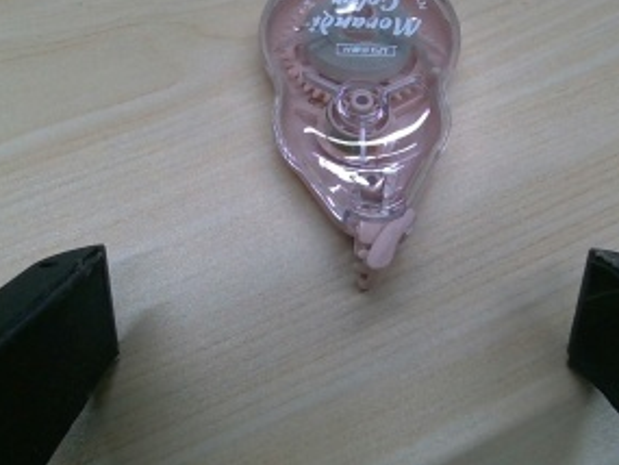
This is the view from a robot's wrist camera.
What's the distance to point (489,259) from the camera position? I need it in millimetres.
=> 107
At which pixel can you see a pink correction tape dispenser, and how far away, in millimetres?
=> (361,101), 113 millimeters
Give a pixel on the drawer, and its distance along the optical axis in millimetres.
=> Not in the image
